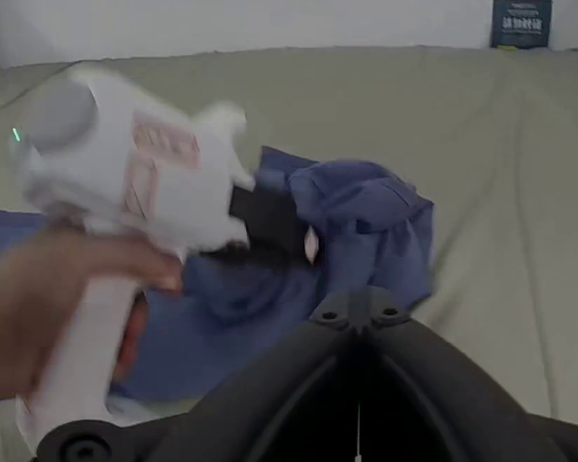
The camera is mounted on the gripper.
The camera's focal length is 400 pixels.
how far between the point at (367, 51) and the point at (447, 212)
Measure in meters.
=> 0.610
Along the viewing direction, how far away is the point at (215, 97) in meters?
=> 0.738
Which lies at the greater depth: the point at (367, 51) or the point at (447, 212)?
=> point at (367, 51)
